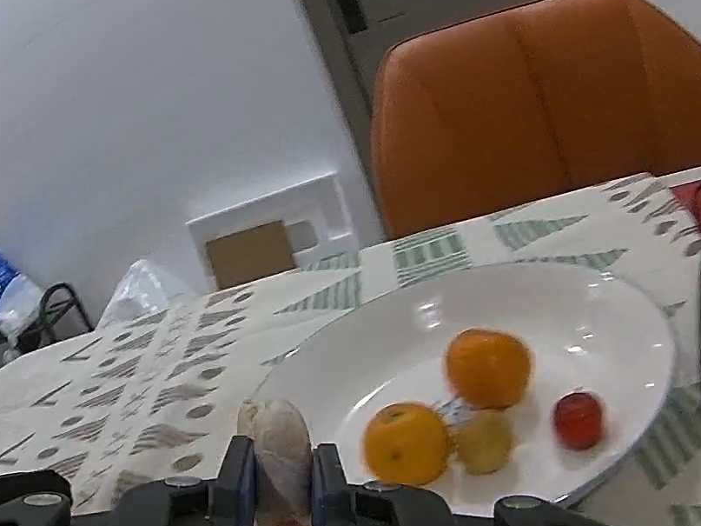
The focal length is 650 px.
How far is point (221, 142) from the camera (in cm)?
179.1
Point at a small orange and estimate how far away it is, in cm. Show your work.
Pixel: (409, 437)
Opposite edges: (363, 436), (451, 449)
Apparent size = sqrt((451 - 363)^2 + (449 - 436)^2) = 89 px
Real size: about 3.9 cm
Distance from the camera = focal length * real size / apparent size = 650 * 3.9 / 89 = 28.5 cm
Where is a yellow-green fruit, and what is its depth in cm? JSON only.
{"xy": [486, 437], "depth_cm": 26.0}
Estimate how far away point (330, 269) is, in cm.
57.1
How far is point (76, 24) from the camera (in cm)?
169.9
